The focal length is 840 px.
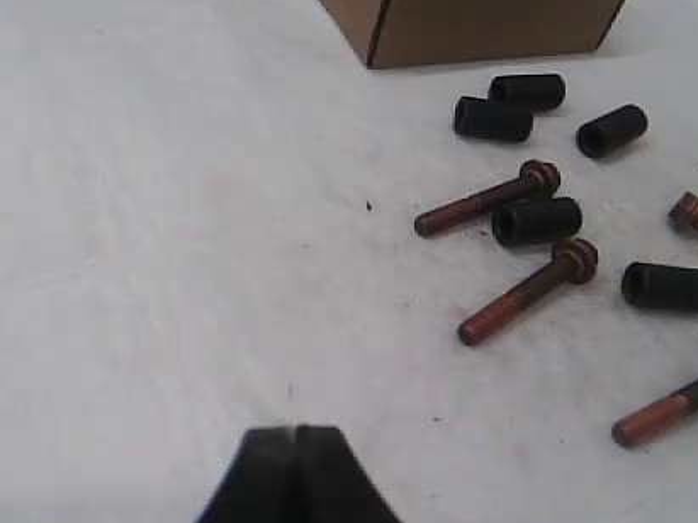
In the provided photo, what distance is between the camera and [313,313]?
0.304 metres

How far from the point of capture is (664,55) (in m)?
0.492

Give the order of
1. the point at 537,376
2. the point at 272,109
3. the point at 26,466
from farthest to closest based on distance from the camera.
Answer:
the point at 272,109, the point at 537,376, the point at 26,466

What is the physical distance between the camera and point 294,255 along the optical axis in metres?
0.322

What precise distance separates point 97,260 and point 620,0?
313 millimetres

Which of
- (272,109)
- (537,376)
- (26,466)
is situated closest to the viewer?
(26,466)

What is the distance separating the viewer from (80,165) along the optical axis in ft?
1.077

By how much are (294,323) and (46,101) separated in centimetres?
15.1

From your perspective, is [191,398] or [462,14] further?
[462,14]

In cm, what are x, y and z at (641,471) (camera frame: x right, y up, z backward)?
(9.7, -7.0, -29.1)

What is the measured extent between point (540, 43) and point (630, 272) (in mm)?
167

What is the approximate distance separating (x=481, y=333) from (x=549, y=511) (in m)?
0.067

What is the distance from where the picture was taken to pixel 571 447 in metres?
0.291

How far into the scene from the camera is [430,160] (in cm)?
38.1

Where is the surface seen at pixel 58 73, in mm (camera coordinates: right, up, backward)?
(-129, 83, -364)

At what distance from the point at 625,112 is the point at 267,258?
0.203 meters

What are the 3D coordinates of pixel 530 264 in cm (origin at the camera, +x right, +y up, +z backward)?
(7.4, -0.1, -34.9)

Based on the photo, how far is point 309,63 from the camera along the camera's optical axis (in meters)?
0.413

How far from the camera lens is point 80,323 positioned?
27.7 centimetres

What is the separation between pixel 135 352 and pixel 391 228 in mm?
121

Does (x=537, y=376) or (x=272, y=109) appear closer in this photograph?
(x=537, y=376)

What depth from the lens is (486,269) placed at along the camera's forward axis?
342mm

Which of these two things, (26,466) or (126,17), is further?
(126,17)
